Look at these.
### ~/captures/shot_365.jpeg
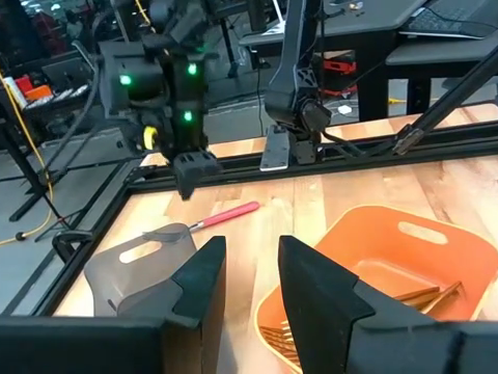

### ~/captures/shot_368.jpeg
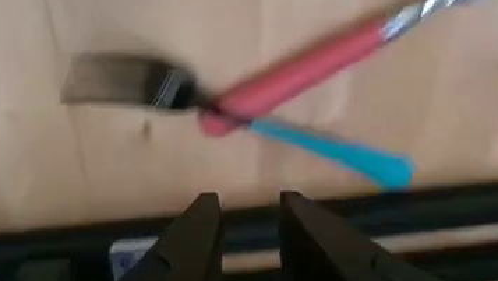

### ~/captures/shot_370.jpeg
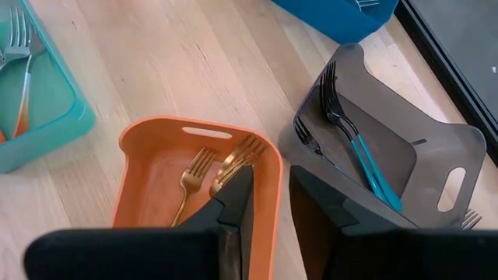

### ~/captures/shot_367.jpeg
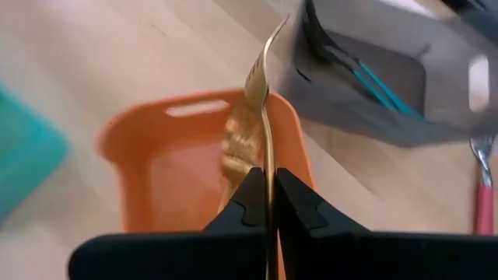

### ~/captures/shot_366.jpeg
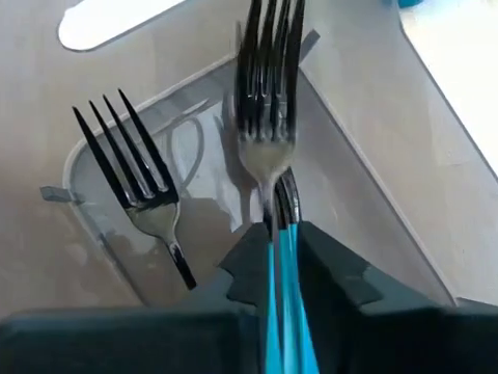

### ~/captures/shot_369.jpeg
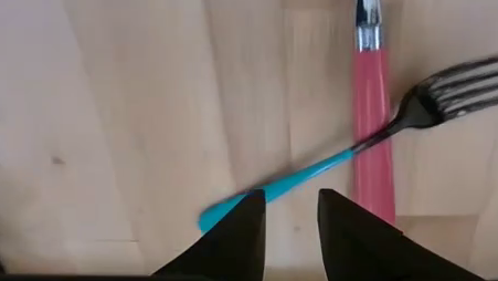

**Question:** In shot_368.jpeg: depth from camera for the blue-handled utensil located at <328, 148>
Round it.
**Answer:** Roughly 26 centimeters.

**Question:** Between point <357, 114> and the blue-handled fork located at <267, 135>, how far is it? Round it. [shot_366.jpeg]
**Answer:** Roughly 7 centimeters.

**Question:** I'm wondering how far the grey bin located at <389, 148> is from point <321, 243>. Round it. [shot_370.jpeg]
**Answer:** Roughly 32 centimeters.

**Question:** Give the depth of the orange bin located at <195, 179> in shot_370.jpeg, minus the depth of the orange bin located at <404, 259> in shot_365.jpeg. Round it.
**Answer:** -10 centimeters.

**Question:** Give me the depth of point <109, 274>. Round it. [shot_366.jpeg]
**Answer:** Roughly 14 centimeters.

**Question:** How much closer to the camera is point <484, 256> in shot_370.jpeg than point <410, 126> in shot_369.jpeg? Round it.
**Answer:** 12 centimeters.

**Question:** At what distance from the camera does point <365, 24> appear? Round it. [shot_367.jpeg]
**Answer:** Roughly 30 centimeters.

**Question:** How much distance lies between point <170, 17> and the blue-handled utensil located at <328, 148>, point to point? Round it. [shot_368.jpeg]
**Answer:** Roughly 11 centimeters.

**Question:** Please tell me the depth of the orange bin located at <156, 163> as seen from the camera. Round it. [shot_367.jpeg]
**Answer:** Roughly 25 centimeters.

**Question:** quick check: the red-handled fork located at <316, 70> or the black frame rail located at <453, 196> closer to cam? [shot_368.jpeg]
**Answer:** The red-handled fork.

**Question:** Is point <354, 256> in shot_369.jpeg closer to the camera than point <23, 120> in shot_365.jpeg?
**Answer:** Yes.

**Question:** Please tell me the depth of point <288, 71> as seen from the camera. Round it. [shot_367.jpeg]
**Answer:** Roughly 29 centimeters.

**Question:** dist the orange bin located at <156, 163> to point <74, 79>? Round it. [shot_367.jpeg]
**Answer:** Roughly 13 centimeters.

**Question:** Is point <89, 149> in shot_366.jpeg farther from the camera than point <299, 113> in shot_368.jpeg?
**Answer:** No.

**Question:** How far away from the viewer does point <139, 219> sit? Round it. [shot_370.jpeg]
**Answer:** Roughly 27 centimeters.

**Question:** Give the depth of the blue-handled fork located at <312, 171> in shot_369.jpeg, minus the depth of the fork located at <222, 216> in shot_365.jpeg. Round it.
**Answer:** -38 centimeters.

